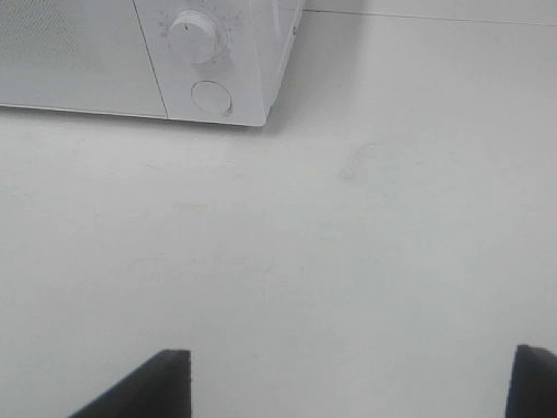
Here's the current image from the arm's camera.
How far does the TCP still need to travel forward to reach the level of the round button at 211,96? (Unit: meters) Still 0.409 m.
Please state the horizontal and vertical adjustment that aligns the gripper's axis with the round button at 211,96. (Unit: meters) It needs 0.115 m left and 0.020 m up.
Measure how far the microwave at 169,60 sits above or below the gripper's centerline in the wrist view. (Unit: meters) Roughly 0.051 m up.
